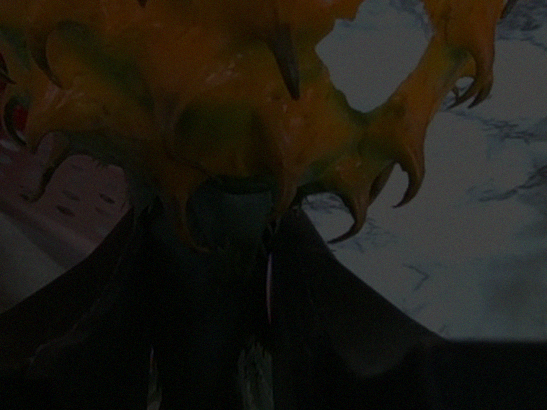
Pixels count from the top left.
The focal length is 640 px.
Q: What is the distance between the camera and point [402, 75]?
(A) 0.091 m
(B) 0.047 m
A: A
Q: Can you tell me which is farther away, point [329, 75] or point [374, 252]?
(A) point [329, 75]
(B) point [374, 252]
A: B
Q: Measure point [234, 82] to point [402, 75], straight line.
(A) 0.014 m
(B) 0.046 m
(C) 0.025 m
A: C
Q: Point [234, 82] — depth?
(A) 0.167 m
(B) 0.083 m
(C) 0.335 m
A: B
